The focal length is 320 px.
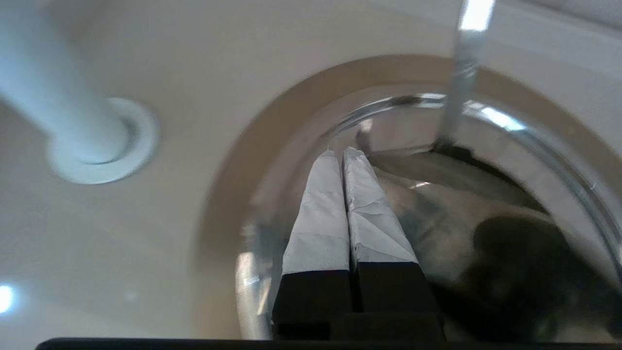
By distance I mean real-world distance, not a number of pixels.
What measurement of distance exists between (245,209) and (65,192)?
9.9cm

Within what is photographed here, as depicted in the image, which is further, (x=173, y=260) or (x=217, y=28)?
(x=217, y=28)

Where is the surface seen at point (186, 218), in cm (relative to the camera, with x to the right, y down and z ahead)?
(-6.9, 2.2, 17.6)

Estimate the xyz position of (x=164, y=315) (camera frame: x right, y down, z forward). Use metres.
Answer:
(-0.073, 0.067, 0.156)

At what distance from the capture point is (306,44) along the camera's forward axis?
0.242 metres

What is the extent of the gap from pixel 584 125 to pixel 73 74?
33.1cm

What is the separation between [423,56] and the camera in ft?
0.832

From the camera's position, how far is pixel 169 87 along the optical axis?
0.686 feet

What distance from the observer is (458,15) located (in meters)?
0.269

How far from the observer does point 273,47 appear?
236 mm

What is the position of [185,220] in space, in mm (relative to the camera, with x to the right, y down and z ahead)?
(-70, 23, 176)

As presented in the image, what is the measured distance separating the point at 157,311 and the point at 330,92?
17.0cm

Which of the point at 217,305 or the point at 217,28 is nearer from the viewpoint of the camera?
the point at 217,305

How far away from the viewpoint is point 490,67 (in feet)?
0.852

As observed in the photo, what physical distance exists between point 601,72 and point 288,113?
27.9cm

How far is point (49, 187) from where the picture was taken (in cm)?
17.3

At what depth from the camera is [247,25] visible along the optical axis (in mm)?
241

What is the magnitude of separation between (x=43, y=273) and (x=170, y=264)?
0.060 meters

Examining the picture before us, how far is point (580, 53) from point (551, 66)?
26mm

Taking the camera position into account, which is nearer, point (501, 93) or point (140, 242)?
point (140, 242)

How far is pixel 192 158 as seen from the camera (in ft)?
0.626
